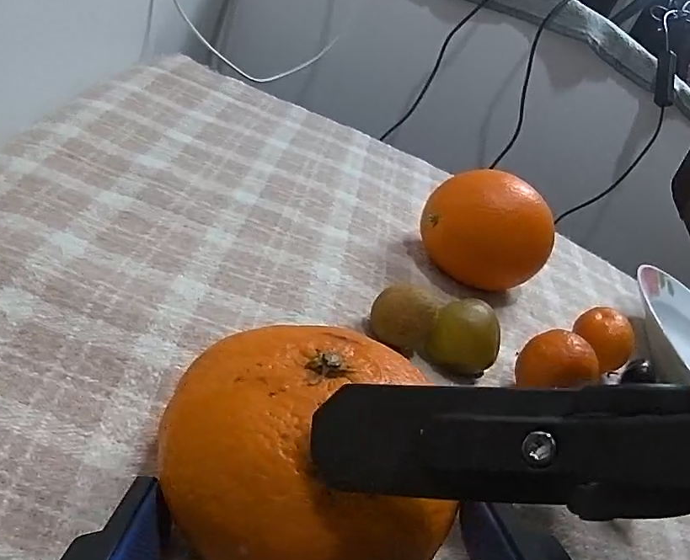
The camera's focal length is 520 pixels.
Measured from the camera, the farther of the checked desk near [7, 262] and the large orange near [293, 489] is the checked desk.
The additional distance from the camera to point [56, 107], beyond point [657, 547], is 2.6 inches.
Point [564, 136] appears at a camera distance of 21.5 inches.
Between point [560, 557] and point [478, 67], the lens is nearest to point [560, 557].
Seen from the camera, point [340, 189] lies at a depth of 11.6 inches.
